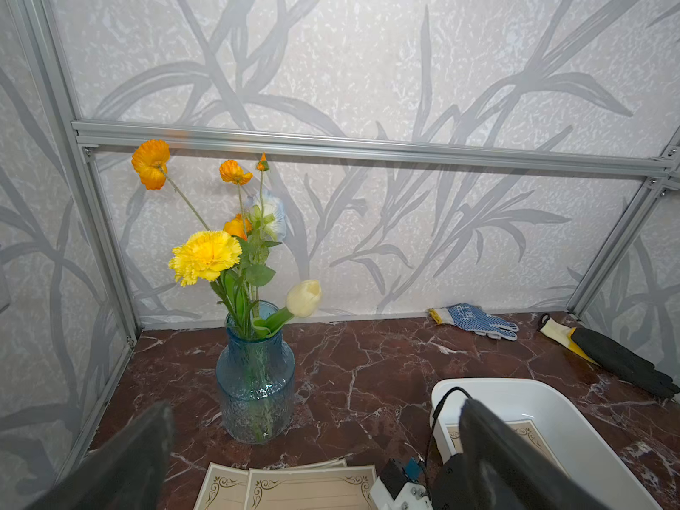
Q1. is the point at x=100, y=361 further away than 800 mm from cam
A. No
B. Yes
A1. A

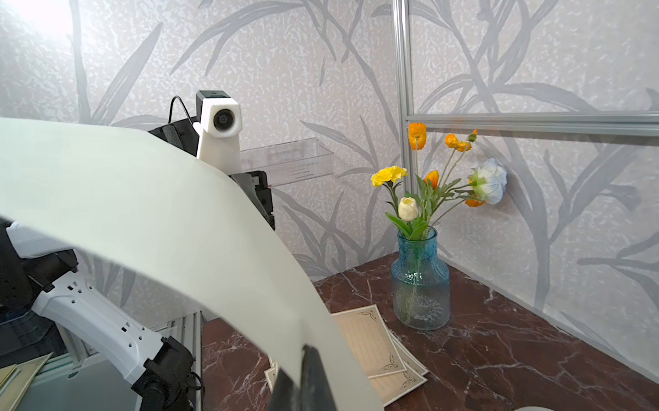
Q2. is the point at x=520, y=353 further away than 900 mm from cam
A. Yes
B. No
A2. B

